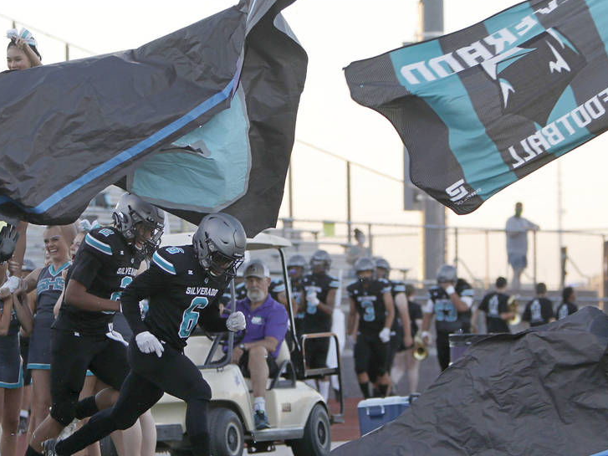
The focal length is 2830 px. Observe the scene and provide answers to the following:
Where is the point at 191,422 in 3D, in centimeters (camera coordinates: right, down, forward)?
(-69, 119, 1726)

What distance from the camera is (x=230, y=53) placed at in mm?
16573

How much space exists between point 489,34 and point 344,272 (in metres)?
33.1

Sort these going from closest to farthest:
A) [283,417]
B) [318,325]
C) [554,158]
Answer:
[554,158], [283,417], [318,325]

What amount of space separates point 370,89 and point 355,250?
113 ft

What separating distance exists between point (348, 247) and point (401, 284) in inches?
474

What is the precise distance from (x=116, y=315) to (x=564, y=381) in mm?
7753

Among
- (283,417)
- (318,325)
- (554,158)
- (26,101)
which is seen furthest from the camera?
(318,325)

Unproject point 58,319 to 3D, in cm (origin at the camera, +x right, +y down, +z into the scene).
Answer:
(-162, 60, 1863)

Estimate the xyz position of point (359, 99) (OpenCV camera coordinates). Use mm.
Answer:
(367, -851, 18802)

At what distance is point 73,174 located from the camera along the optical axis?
14868mm

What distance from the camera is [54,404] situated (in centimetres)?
1844

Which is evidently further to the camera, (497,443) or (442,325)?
(442,325)

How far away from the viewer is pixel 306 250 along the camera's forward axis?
53.9 metres

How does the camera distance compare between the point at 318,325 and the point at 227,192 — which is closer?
the point at 227,192

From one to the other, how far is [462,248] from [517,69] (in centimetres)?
3500

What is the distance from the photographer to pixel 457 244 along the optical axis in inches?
2116

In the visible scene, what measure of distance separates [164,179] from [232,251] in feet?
2.17

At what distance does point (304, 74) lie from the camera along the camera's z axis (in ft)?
59.4

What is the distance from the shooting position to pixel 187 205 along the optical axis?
17.0 m

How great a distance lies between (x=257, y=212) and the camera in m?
17.8

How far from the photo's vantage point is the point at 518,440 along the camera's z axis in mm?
15494
